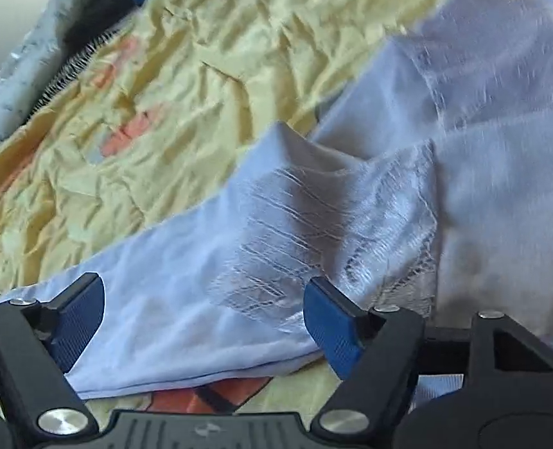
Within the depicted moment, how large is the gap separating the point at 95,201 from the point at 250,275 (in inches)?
7.96

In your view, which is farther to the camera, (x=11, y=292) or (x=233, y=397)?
(x=11, y=292)

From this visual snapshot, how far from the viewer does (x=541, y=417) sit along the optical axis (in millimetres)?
58

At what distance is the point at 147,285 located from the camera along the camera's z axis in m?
0.253

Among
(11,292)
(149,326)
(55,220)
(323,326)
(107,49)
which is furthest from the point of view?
(107,49)

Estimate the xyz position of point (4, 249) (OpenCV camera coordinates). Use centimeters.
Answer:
(-25.7, 2.9, 40.5)

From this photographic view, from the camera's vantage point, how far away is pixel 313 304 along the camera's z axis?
12.3cm

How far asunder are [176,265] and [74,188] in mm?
191

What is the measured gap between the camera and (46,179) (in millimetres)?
428

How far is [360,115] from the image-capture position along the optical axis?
0.235m

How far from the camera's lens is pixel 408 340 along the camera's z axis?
0.086 m

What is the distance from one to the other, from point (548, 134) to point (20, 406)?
183 millimetres

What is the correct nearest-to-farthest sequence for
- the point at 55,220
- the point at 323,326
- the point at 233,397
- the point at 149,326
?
1. the point at 323,326
2. the point at 233,397
3. the point at 149,326
4. the point at 55,220

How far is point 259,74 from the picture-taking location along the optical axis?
330 millimetres

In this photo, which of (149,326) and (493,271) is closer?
(493,271)

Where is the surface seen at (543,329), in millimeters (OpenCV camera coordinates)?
(80, 33, 124)

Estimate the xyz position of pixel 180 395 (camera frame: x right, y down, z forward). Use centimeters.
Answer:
(-3.9, 7.5, 19.5)

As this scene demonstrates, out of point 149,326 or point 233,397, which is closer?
point 233,397

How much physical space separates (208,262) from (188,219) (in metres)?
0.042

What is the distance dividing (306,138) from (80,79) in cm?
54.6

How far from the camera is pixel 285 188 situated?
0.210 m

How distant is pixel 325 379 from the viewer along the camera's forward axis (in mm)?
168

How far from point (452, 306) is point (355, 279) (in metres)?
0.040
